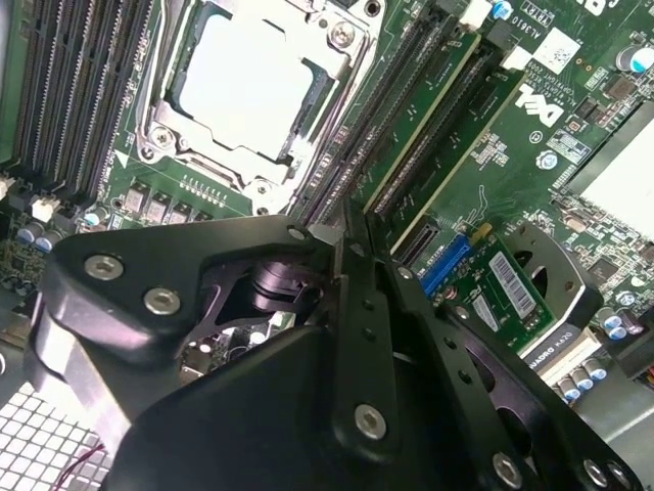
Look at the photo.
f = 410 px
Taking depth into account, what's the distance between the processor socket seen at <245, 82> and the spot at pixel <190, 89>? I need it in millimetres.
22 millimetres
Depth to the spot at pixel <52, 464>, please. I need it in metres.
0.261 metres
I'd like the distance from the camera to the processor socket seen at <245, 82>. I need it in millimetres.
153 millimetres
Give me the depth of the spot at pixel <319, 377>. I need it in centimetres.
7.6 centimetres
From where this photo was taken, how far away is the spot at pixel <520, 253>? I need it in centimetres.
15.4 centimetres
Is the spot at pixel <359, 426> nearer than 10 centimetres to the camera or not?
Yep
